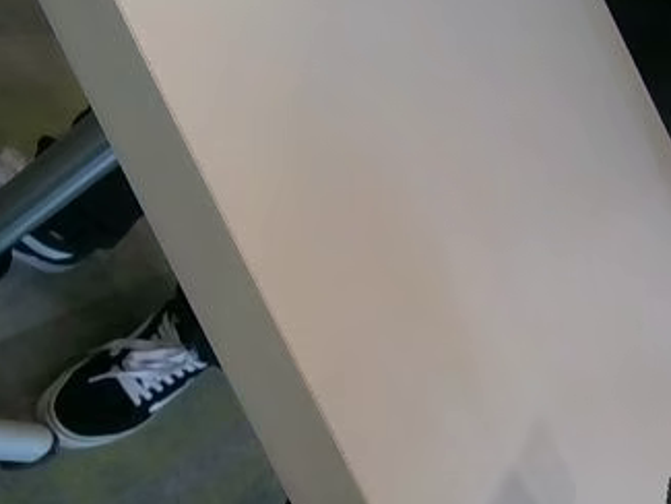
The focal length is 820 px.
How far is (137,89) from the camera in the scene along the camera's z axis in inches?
5.74

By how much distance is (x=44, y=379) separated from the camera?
1.015 meters

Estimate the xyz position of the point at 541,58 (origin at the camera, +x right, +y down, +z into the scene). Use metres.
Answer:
(0.082, -0.077, 0.318)

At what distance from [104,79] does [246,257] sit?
41 millimetres

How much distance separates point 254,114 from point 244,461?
1.081m

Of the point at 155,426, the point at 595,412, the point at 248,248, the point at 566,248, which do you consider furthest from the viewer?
the point at 155,426

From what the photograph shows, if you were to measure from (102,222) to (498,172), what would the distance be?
33.87 inches

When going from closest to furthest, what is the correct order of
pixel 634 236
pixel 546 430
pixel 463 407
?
1. pixel 463 407
2. pixel 546 430
3. pixel 634 236

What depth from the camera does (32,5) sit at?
4.061ft

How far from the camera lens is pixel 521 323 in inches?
8.05

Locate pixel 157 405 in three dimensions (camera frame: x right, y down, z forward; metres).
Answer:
(-0.217, 0.192, 1.044)

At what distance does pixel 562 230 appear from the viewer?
0.259m

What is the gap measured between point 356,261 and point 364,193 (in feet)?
0.061

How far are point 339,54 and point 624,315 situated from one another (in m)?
0.144

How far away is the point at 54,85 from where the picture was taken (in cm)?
120.8

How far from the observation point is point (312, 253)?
0.156 m

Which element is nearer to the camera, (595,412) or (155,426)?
(595,412)

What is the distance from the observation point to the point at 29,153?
113.4 centimetres

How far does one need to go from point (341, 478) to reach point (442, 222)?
7.5 cm

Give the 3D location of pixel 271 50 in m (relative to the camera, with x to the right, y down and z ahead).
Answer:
(-0.013, -0.041, 0.172)

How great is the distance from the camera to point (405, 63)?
218 millimetres

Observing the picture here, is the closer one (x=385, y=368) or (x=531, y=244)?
(x=385, y=368)

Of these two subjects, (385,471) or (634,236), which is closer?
(385,471)
